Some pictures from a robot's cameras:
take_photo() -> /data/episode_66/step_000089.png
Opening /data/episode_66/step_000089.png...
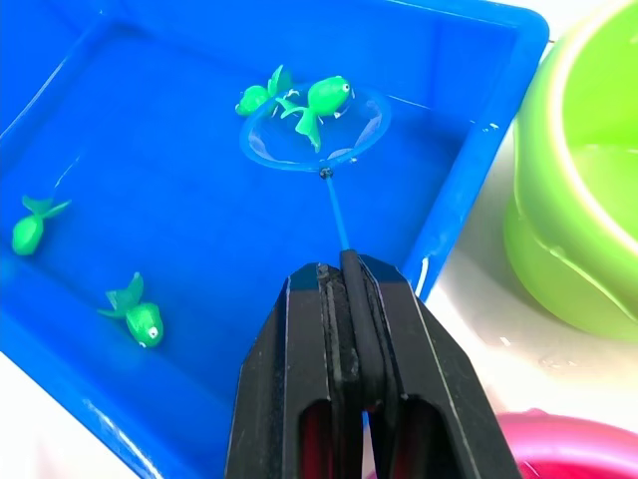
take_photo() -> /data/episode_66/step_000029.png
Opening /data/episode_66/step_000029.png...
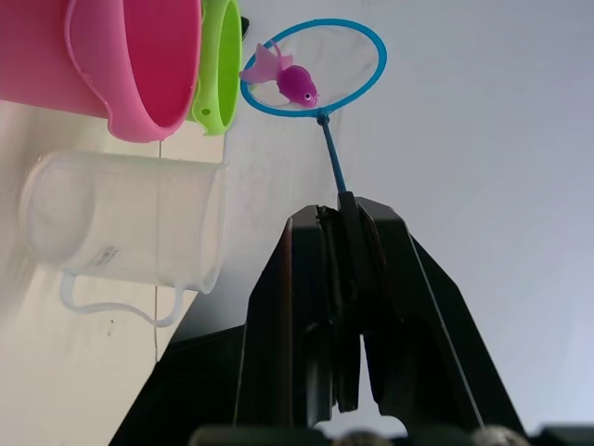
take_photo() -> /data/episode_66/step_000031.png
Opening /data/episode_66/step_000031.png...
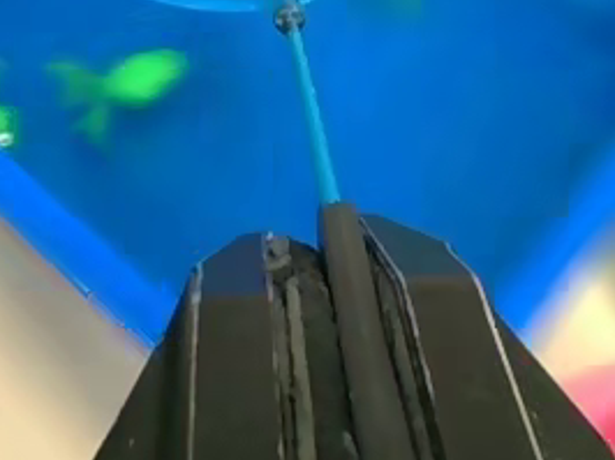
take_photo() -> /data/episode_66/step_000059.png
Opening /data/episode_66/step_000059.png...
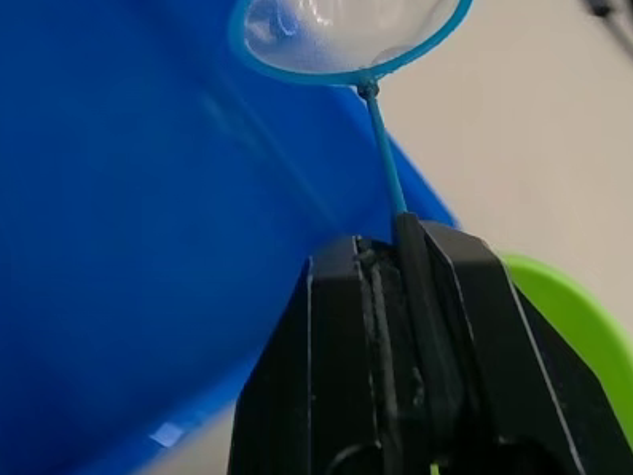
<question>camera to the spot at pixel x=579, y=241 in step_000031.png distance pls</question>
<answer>roughly 17.9 centimetres</answer>
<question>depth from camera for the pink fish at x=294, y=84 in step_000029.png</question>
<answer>roughly 17.8 centimetres</answer>
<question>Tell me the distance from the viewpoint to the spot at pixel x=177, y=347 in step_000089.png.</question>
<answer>roughly 18.6 centimetres</answer>
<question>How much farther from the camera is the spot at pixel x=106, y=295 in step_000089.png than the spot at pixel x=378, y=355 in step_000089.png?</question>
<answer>roughly 13.6 centimetres</answer>
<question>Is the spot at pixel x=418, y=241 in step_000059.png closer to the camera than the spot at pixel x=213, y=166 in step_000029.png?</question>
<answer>yes</answer>
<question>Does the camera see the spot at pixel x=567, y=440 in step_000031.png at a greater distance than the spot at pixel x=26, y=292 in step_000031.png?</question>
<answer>no</answer>
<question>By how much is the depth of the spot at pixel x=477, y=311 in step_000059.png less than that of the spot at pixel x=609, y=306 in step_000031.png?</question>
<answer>16.5 centimetres</answer>
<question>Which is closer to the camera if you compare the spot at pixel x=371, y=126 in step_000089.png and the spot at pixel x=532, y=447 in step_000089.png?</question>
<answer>the spot at pixel x=532, y=447 in step_000089.png</answer>
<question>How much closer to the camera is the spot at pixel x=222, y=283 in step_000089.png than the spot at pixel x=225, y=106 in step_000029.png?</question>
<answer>14.3 centimetres</answer>
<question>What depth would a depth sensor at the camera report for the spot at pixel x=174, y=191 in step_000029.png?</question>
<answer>roughly 22.1 centimetres</answer>
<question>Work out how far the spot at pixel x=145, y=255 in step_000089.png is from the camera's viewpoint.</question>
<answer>roughly 20.8 centimetres</answer>
